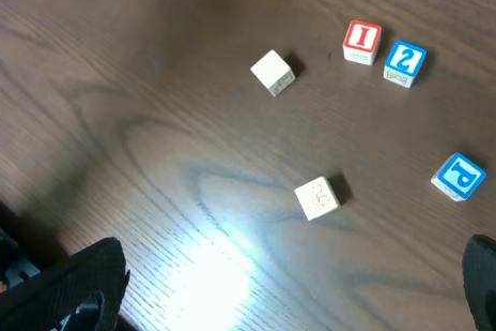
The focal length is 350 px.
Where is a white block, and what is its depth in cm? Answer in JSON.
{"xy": [316, 197], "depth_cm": 31.2}
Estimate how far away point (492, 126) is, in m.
0.321
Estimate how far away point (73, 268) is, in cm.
7.6
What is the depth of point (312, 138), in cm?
35.5
